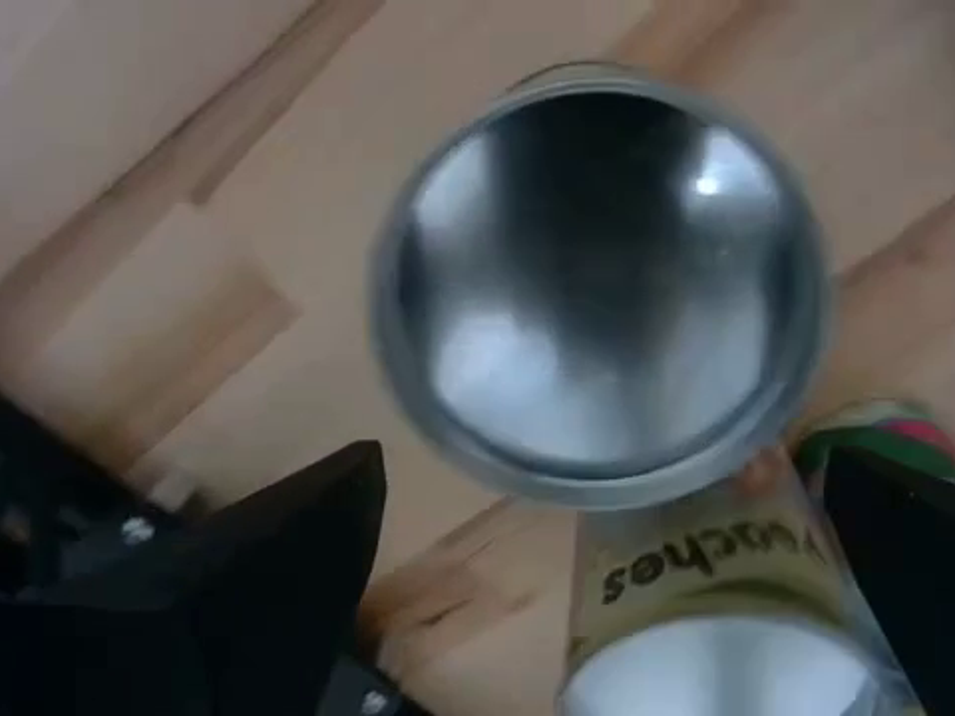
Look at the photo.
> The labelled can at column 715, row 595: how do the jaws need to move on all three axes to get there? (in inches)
right 0.8 inches, down 1.2 inches and forward 0.2 inches
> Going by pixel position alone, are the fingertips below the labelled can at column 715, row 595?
no
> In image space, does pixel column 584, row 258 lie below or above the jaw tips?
above
